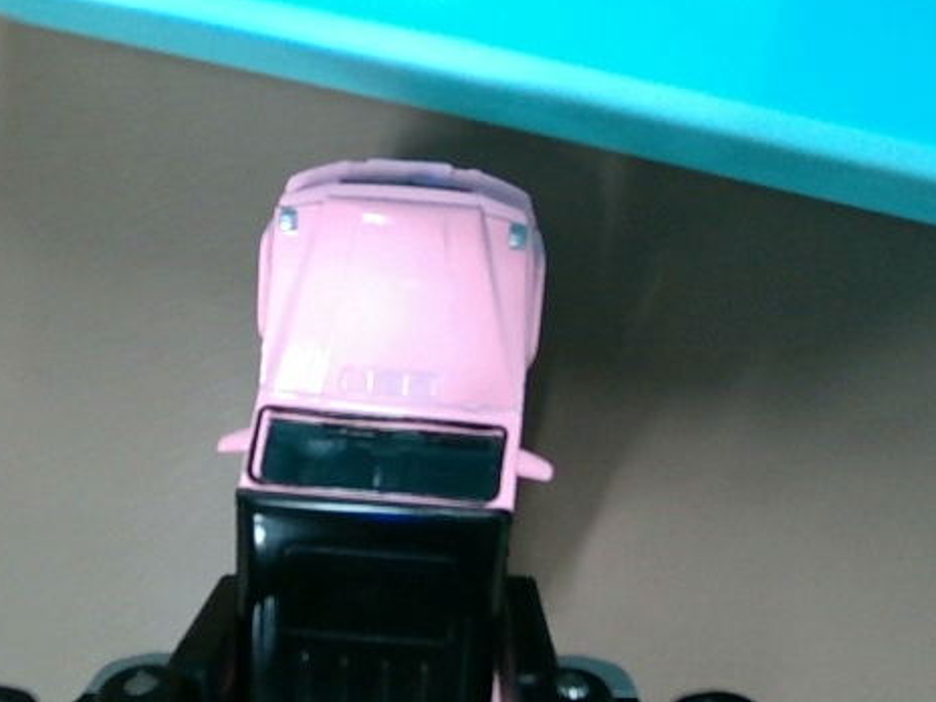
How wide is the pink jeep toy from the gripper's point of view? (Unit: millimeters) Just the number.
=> 52
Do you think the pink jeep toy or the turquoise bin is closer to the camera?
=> pink jeep toy
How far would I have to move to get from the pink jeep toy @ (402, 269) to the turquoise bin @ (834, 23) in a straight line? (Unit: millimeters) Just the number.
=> 119
